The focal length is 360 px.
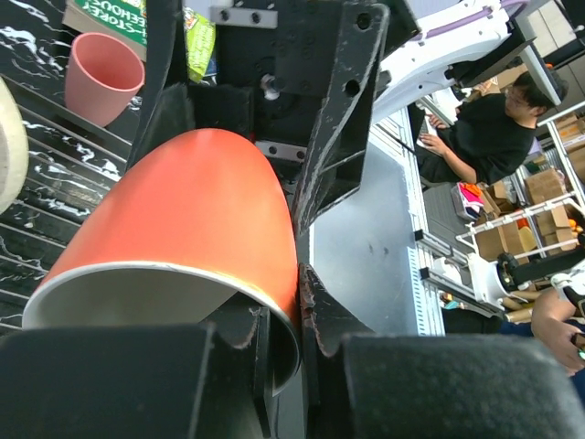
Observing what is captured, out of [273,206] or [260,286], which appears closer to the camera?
[260,286]

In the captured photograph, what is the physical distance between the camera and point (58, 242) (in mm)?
405

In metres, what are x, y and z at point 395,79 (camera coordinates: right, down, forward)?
(0.106, -0.150, 0.371)

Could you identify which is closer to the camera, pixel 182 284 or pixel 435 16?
pixel 182 284

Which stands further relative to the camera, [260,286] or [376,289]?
[376,289]

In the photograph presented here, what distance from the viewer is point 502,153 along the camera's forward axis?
5.745ft

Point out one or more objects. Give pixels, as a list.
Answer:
- small pink cup (99, 73)

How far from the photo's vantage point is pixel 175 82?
0.21 m

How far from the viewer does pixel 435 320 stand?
34.79 inches

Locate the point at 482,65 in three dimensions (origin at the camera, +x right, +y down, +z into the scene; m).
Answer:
(0.236, -0.197, 0.441)

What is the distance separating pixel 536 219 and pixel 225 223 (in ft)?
11.62

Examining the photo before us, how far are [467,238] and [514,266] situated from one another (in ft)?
7.39

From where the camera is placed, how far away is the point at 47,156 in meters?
0.43

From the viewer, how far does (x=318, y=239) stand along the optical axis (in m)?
0.70

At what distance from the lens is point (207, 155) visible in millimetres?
131

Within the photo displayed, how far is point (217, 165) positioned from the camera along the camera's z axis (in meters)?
0.13

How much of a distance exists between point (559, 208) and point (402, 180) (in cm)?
258.5

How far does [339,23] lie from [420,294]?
32.15 inches
